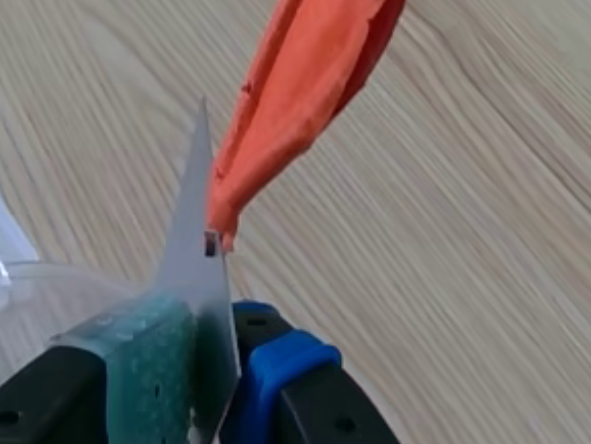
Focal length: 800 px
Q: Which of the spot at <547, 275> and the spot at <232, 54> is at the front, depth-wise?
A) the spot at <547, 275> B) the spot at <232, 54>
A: A)
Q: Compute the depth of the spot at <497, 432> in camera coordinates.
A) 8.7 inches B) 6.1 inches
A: A)
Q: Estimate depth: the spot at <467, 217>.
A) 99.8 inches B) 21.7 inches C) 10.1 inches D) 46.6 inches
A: C)
